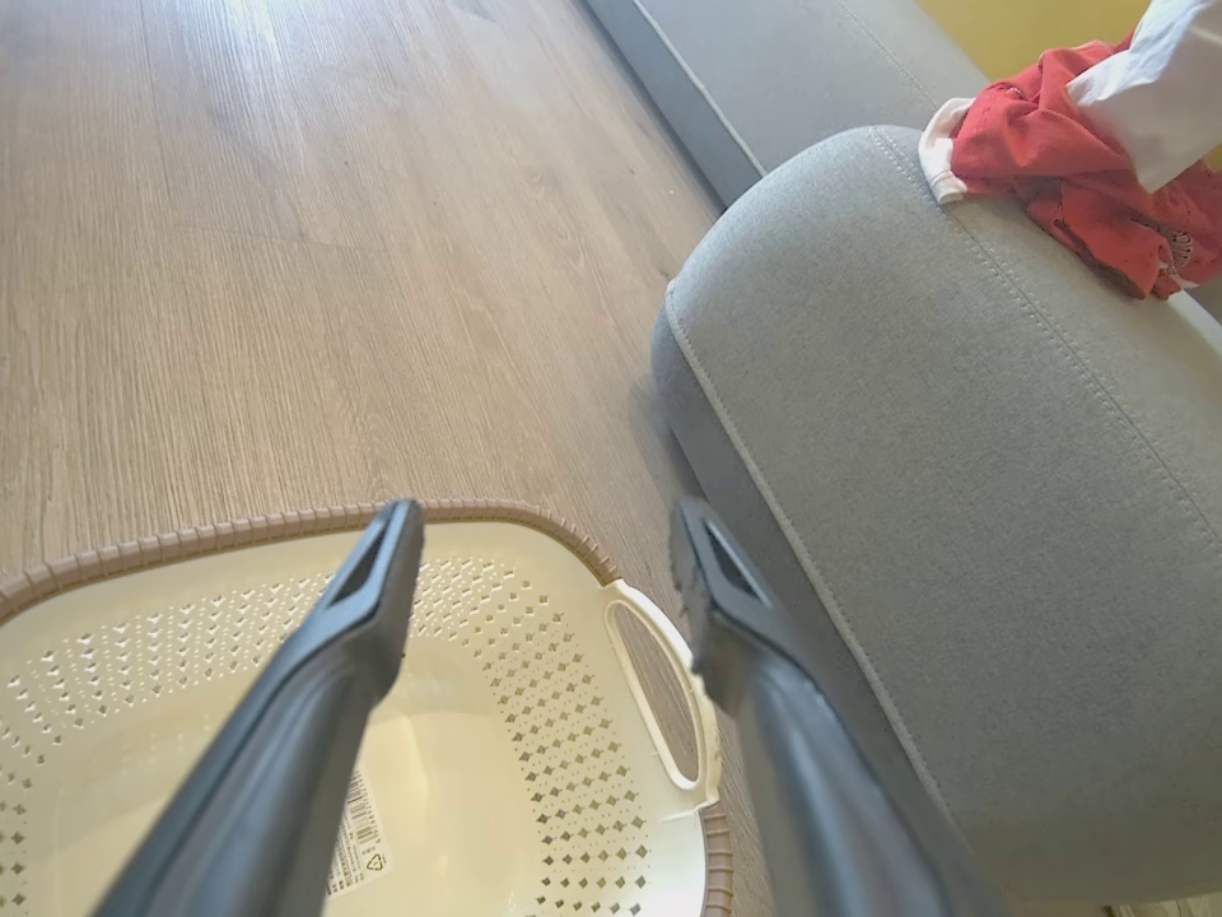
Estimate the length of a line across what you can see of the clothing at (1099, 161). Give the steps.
Real span ≈ 20.0 cm
Opposite edges: (1008, 78), (1221, 272)
Span in the image = √((1221 - 1008)² + (272 - 78)²) = 288 px
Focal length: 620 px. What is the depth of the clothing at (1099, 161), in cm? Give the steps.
Depth = focal length · real span / span in the image = 620 · 20.0 / 288 = 43.1 cm
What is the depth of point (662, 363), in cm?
61.0
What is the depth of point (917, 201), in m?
0.429
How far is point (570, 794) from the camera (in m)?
0.360
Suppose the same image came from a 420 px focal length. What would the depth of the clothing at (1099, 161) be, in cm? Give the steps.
Depth = focal length · real span / span in the image = 420 · 20.0 / 288 = 29.2 cm
